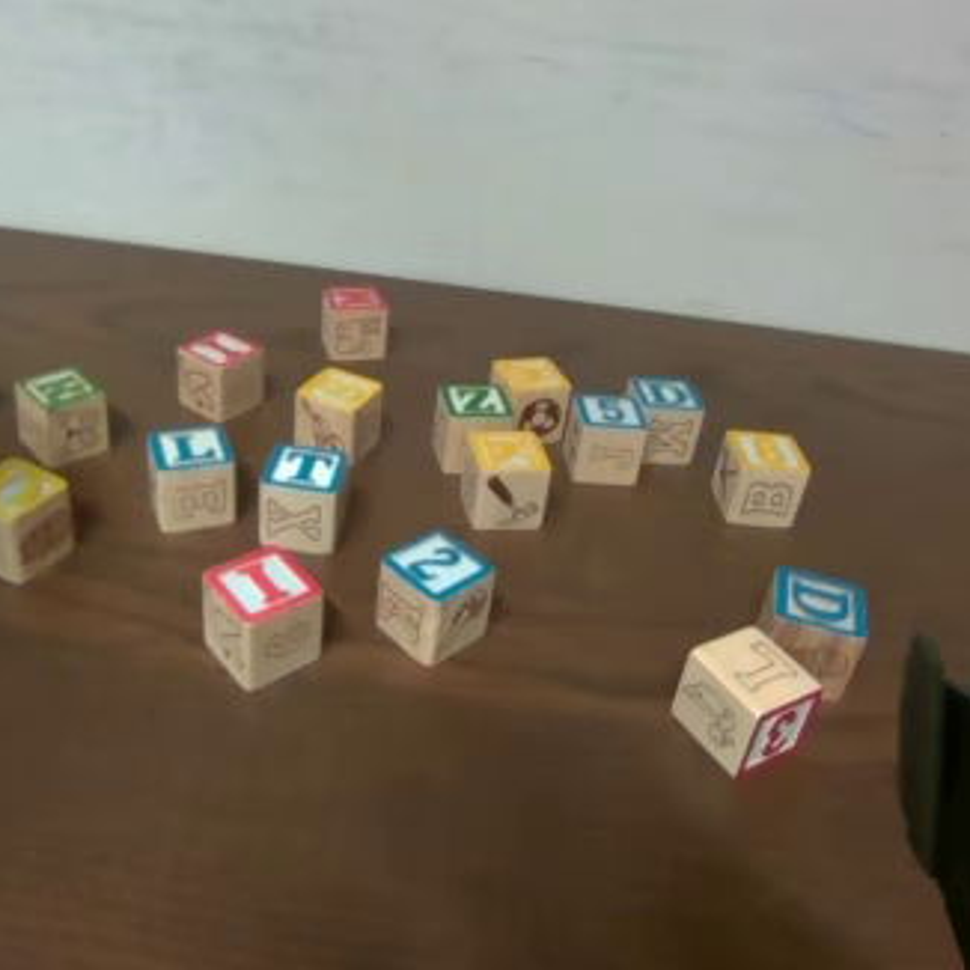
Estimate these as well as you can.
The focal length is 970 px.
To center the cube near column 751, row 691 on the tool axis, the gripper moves 105 mm right and 125 mm down.
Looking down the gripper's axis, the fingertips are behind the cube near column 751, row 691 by 166 mm.
